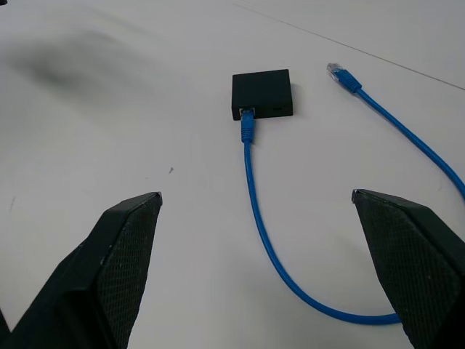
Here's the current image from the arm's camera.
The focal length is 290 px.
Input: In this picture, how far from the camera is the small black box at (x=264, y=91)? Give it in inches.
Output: 10.0 in.
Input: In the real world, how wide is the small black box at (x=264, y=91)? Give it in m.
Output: 0.051 m.
